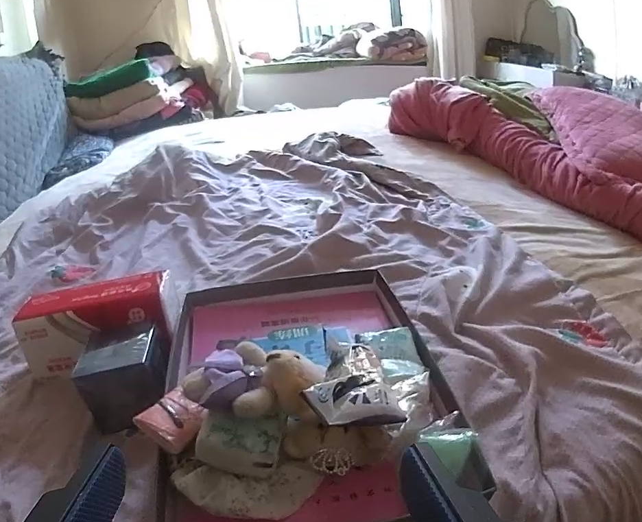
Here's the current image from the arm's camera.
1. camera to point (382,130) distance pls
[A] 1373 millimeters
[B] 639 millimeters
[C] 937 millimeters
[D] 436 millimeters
A
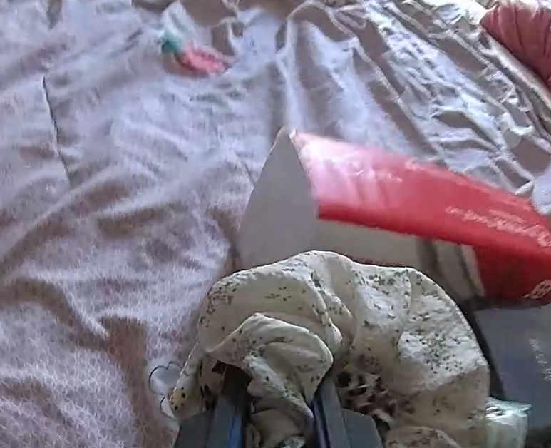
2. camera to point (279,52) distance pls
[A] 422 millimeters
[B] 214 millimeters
A
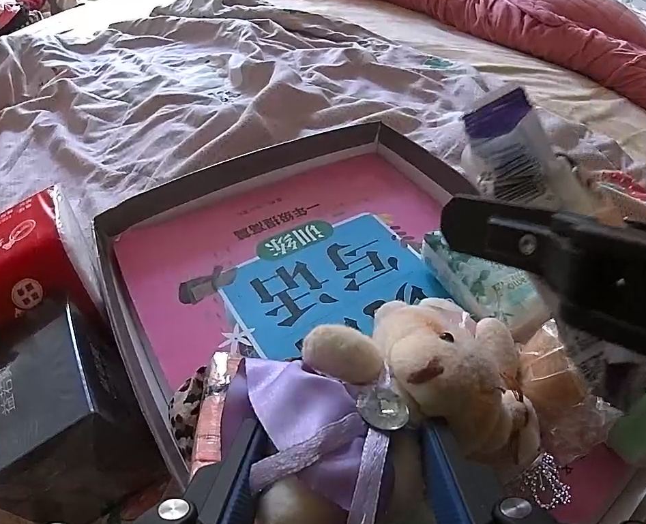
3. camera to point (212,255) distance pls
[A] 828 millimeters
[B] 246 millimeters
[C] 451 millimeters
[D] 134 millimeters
B
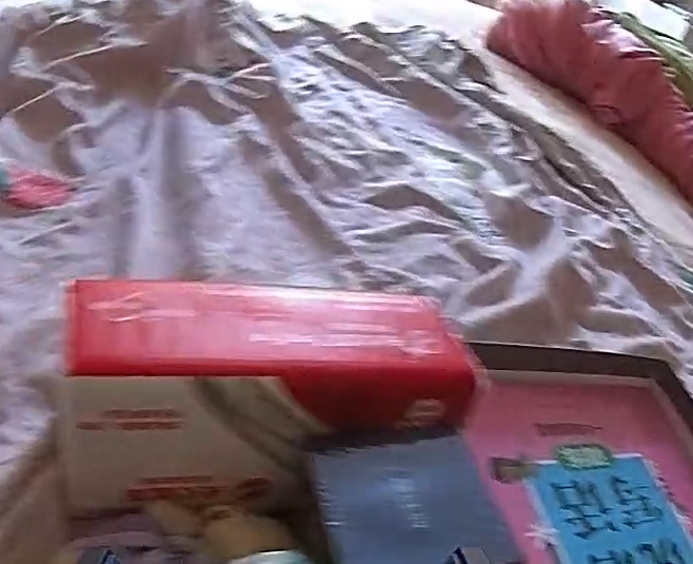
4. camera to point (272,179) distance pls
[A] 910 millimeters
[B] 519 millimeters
B
